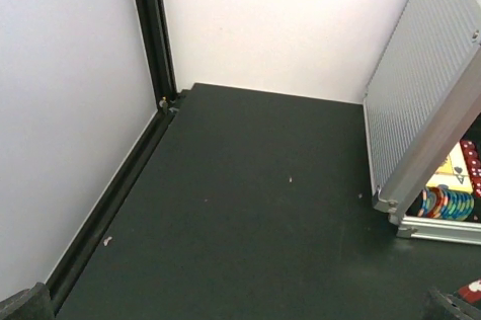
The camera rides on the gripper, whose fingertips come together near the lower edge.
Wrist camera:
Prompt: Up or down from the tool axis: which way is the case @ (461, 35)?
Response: up

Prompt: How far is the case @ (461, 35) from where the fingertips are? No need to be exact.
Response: 0.30 m

